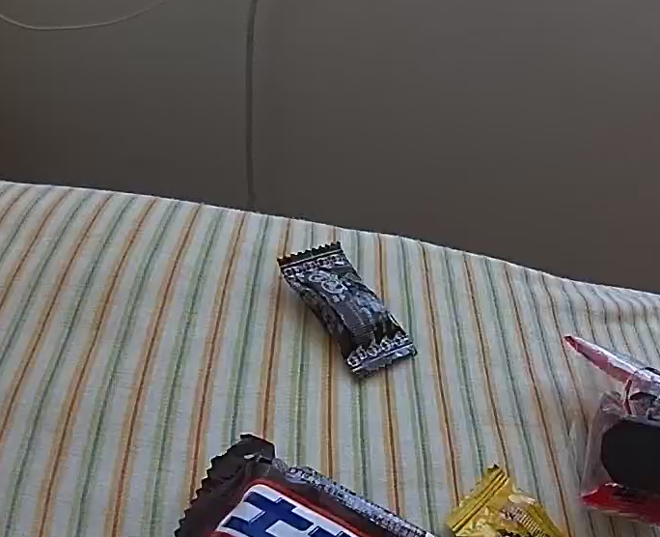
Of the spot at pixel 1,532 and the spot at pixel 432,173, nearest the camera position is the spot at pixel 1,532.
Of the spot at pixel 358,59 and the spot at pixel 50,461, nearest the camera position is the spot at pixel 50,461.
Of the spot at pixel 16,512 and the spot at pixel 490,243, nearest the camera position is the spot at pixel 16,512.
In this image, the depth of the spot at pixel 579,317 is roughly 24.4 centimeters.
